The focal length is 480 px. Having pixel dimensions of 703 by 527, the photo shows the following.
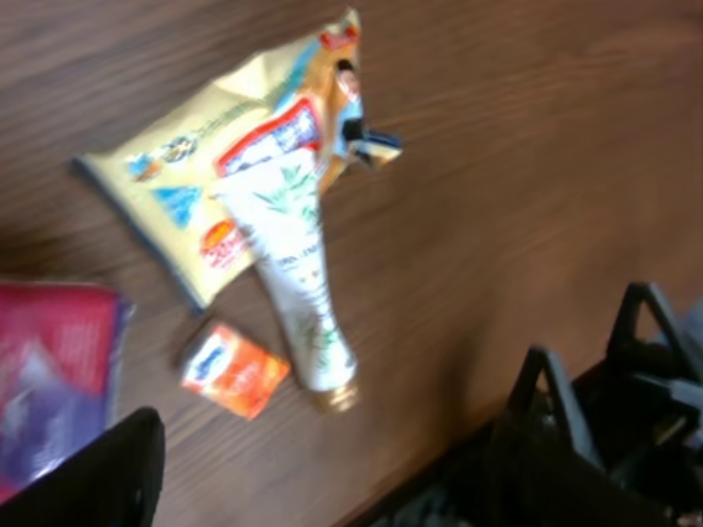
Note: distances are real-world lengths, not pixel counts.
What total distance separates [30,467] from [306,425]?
227mm

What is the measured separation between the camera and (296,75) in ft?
1.05

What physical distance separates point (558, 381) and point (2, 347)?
32.5 centimetres

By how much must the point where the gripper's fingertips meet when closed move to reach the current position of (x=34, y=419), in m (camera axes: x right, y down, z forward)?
(-0.175, 0.056, 0.165)

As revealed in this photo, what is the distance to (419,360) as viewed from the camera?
1.617ft

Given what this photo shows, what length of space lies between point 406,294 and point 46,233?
1.015 feet

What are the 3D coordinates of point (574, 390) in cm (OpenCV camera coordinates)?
(16.2, 9.2, 35.6)

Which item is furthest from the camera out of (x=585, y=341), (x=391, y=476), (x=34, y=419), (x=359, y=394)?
(x=585, y=341)

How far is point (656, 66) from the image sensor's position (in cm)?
62.1

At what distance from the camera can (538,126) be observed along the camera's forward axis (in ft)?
1.73

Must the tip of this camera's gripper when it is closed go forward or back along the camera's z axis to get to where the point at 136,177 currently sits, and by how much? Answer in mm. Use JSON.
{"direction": "forward", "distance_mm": 198}

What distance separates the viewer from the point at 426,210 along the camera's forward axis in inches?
18.26

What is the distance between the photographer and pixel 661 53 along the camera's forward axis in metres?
0.62

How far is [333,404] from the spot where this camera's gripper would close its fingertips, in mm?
315

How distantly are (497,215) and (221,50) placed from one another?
0.32 metres

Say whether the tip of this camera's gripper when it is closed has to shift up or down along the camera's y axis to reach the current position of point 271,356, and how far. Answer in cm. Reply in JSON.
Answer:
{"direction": "down", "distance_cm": 3.9}

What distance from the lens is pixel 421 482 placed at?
0.51 meters

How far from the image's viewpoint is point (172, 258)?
12.62 inches

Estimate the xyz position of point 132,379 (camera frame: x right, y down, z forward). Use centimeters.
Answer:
(-16.3, 8.7, 34.3)

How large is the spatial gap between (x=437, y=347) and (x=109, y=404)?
32.3 centimetres

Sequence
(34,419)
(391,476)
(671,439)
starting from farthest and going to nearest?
1. (391,476)
2. (671,439)
3. (34,419)

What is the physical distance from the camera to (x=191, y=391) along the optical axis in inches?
14.52

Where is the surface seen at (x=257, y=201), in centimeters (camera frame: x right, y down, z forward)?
(-6.6, -4.4, 33.0)

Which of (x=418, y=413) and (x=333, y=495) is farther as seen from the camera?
(x=418, y=413)

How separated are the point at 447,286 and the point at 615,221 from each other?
287mm

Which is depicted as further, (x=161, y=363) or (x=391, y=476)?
(x=391, y=476)

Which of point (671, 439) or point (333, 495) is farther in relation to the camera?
point (333, 495)
